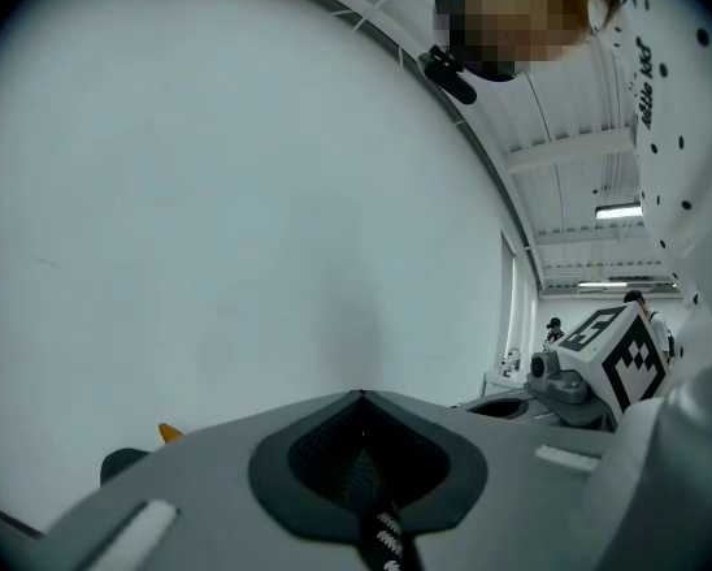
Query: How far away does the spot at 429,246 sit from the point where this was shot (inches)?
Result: About 33.3 in.
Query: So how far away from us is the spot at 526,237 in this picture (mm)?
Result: Close to 2354 mm.
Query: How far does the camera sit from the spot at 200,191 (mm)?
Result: About 355 mm from the camera.
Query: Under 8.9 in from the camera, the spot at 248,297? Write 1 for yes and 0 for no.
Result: 0
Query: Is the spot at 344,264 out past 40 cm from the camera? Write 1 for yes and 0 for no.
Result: 1
